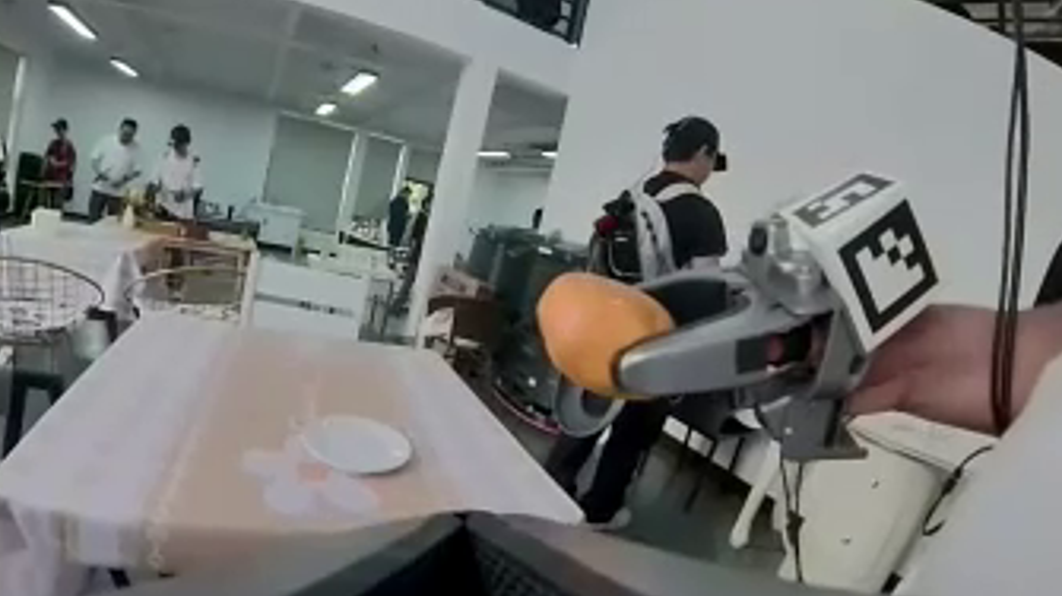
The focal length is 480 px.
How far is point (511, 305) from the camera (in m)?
3.092
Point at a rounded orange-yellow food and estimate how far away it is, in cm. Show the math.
Pixel: (588, 315)
Endpoints: (564, 371), (625, 286)
Span in pixels = √((625 - 564)² + (371 - 286)²) = 105 px
Real span ≈ 5.8 cm
Depth = focal length · real span / span in pixels = 480 · 5.8 / 105 = 26.5 cm
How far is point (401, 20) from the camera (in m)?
3.310
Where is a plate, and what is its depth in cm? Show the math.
Pixel: (356, 445)
Endpoints: (305, 445), (410, 445)
Span in pixels = 410 - 305 = 105 px
Real span ≈ 14.9 cm
Depth = focal length · real span / span in pixels = 480 · 14.9 / 105 = 68.1 cm
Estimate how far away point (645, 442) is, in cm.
172.7
